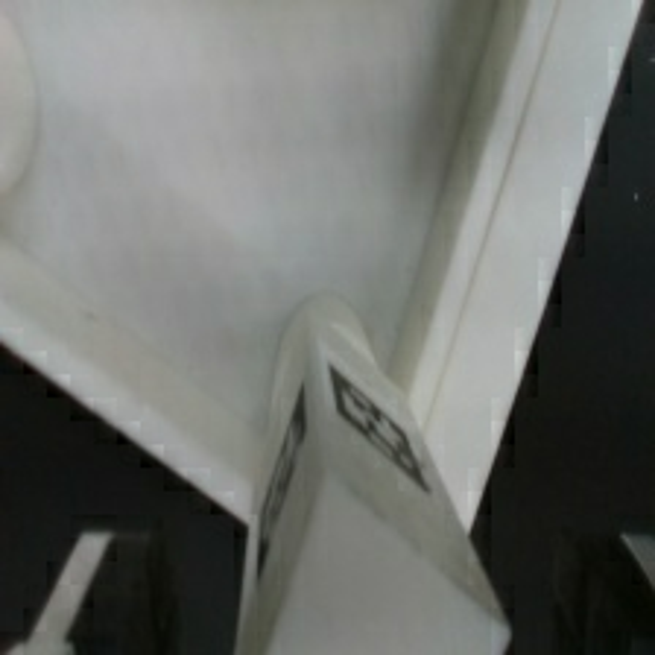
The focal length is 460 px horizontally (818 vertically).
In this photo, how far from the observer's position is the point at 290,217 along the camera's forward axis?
0.148m

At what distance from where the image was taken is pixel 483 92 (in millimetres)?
136

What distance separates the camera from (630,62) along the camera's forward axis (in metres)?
0.152

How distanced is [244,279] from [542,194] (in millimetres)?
90

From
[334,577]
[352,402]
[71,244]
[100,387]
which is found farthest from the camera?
[71,244]

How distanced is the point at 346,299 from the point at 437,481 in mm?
64

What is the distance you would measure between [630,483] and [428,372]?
9.6cm

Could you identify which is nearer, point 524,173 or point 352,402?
point 352,402

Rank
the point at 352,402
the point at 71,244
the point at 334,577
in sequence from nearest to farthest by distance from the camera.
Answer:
the point at 334,577, the point at 352,402, the point at 71,244

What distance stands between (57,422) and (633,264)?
197 millimetres

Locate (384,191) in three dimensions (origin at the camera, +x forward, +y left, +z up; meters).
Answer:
(0.150, -0.017, 0.024)

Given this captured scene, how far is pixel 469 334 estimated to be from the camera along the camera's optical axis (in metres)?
0.130

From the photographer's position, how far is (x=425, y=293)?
14.0 cm

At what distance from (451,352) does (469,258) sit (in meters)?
0.015

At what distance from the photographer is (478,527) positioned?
168mm

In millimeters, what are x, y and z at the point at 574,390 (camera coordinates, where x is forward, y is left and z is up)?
(165, -86, -14)

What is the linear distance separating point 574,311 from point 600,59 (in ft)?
0.180

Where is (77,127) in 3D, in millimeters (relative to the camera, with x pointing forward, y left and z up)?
(140, 77, 33)

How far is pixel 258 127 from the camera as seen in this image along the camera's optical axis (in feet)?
0.473

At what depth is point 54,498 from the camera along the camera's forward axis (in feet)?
0.509

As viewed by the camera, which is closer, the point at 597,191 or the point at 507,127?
the point at 507,127

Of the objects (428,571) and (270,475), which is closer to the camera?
(428,571)

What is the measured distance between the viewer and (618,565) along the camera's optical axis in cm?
7.5
